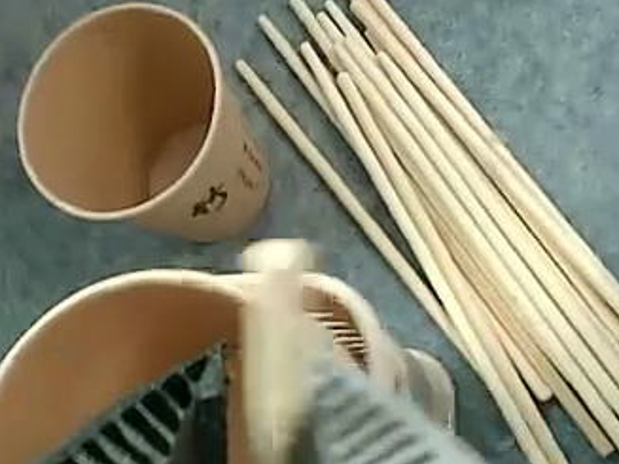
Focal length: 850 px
The actual distance between the point at (173, 95) and the point at (123, 175) is close to 1.6 inches.
The z-distance from the camera to the point at (290, 110) is 14.1 inches.
From the look of it, the point at (139, 88) is 13.0 inches from the camera.
The point at (173, 95) sits 13.6 inches from the camera.
Depth-wise, of the point at (383, 78) and the point at (80, 154), the nearer is the point at (80, 154).
The camera sees the point at (123, 175) at a depth of 13.0 inches.
